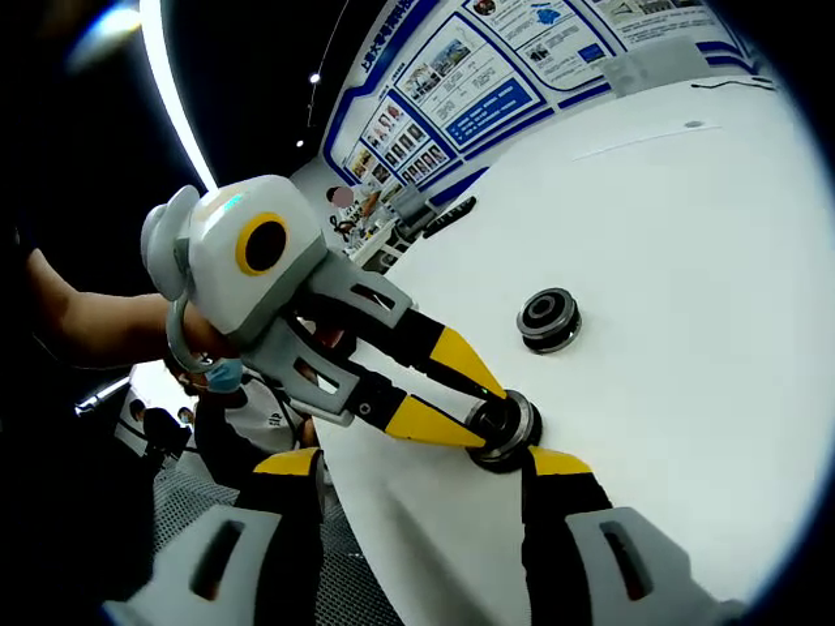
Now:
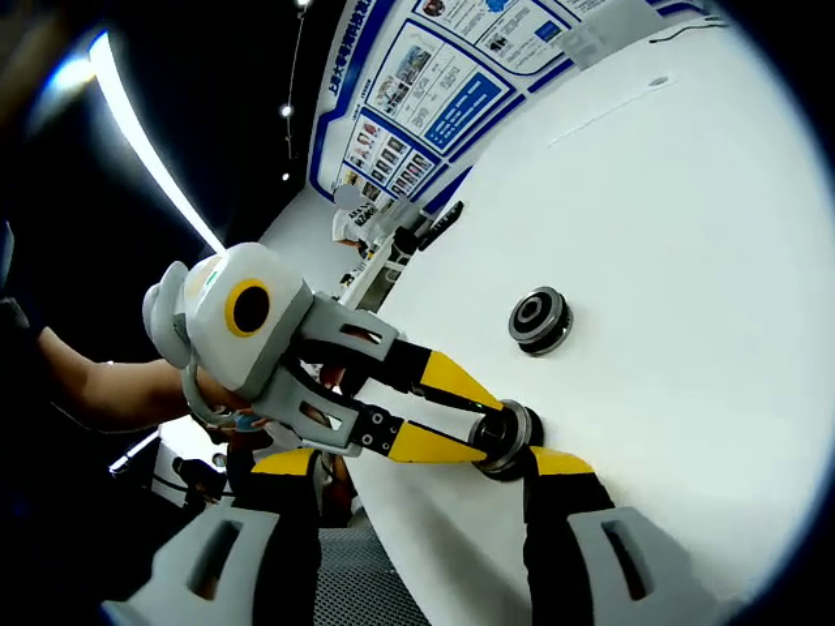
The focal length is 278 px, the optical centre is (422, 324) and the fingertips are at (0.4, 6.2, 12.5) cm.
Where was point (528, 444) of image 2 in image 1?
[527, 440]
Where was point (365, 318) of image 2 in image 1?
[380, 282]
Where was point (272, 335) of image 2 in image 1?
[278, 281]
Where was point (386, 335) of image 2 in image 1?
[400, 303]
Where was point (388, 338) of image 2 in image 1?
[401, 306]
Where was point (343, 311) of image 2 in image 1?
[357, 270]
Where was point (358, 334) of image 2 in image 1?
[369, 297]
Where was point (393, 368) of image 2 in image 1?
[401, 338]
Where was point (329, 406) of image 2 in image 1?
[327, 366]
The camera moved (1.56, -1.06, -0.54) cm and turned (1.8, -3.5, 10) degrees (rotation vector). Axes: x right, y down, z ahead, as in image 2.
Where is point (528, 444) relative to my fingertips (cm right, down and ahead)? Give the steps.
In image 1: (527, 440)
Lens distortion: large, but it mostly cancels out here
With the camera's turn undone = (527, 440) rotated by (-1.8, 3.5, -10) degrees = (569, 431)
Parallax in x = 569 − 528 = 41 px
Pixels from centre = 569 − 422 = 147 px
Depth = (focal length × move right − pixels from centre × move ahead) / parallax = (278 × 1.56 − 147 × (-0.54)) / 41 = (433.68 − (-79.38)) / 41 = 513.06 / 41 = 12.5 cm
Right of the camera ≈ 5.4 cm
Down from the camera ≈ 6.1 cm
From the fingertips = (right, down, depth) − fingertips = (5.4, 6.1, 12.5) − (0.4, 6.2, 12.5) = (5.0, -0.1, 0.0) cm
Would the fingertips close on that exact spot? no
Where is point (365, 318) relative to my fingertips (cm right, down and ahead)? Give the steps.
In image 1: (380, 282)
Lens distortion: small
With the camera's turn undone = (380, 282) rotated by (-1.8, 3.5, -10) degrees = (391, 298)
Parallax in x = 391 − 365 = 26 px
Pixels from centre = 391 − 422 = -31 px
Depth = (focal length × move right − pixels from centre × move ahead) / parallax = (278 × 1.56 − (-31) × (-0.54)) / 26 = (433.68 − 16.74) / 26 = 416.94 / 26 = 16.0 cm
Right of the camera = (x − centre x) × depth / focal length = (365 − 422) × 16.0 / 278 = -3.3 cm
Down from the camera = (y − centre y) × depth / focal length = (318 − 324) × 16.0 / 278 = -0.3 cm
From the fingertips = (right, down, depth) − fingertips = (-3.3, -0.3, 16.0) − (0.4, 6.2, 12.5) = (-3.7, -6.5, 3.5) cm
Would the fingertips close on that exact spot? no
